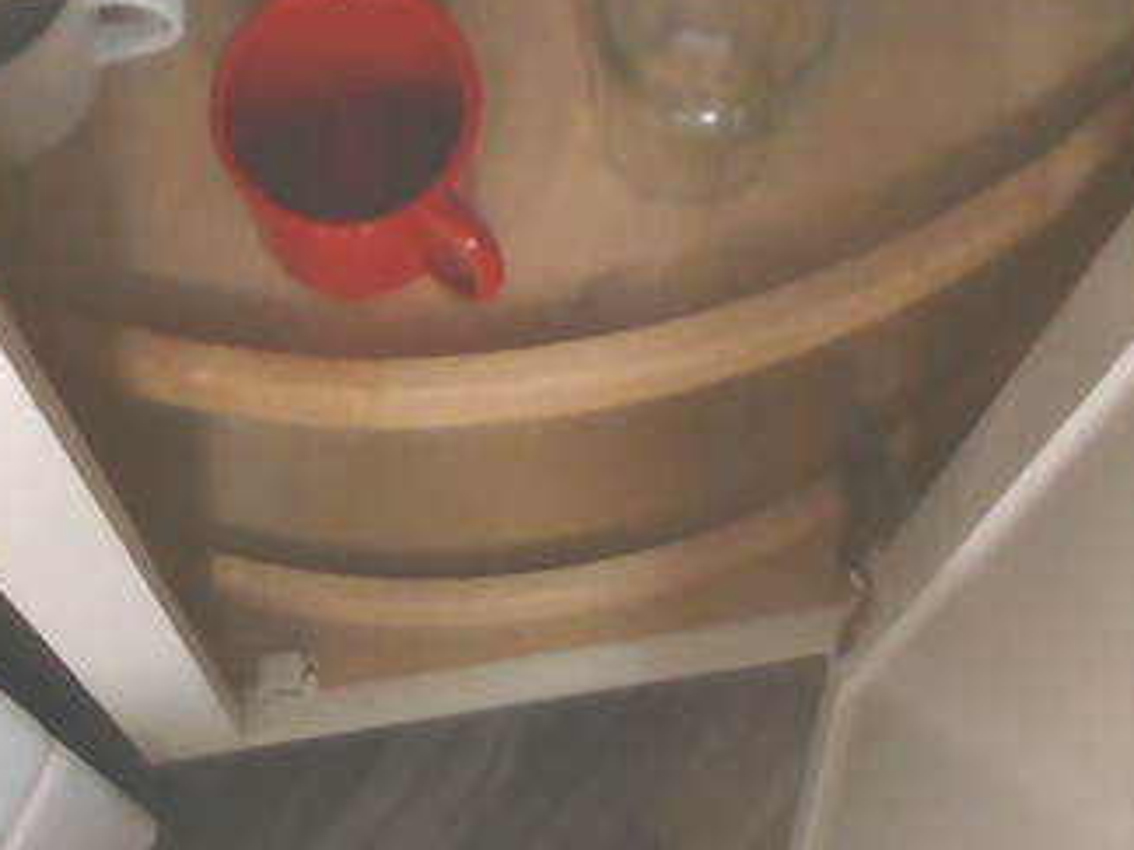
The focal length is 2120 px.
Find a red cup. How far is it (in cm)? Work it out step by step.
Pixel: (341, 110)
Endpoints: (222, 161), (476, 127)
Span in the image = sqrt((476 - 222)^2 + (161 - 127)^2) = 256 px
Actual span ≈ 8.4 cm
Depth = focal length * actual span / span in the image = 2120 * 8.4 / 256 = 69.6 cm
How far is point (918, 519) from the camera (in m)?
0.878
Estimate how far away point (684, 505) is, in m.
1.049
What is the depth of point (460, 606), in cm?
102.8
